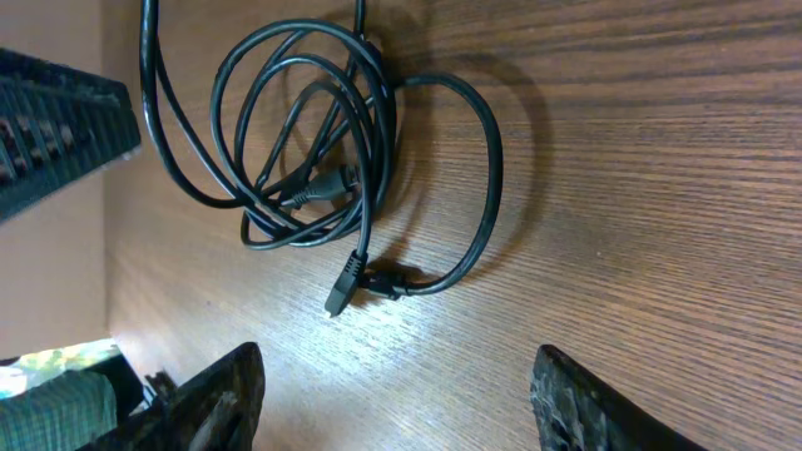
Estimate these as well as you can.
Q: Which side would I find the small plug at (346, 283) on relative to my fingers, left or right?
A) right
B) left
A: B
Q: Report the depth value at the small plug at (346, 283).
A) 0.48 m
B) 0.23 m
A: B
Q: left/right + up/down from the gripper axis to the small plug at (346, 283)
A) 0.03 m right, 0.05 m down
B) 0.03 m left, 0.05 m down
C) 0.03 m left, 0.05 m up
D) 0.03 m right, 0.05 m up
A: B
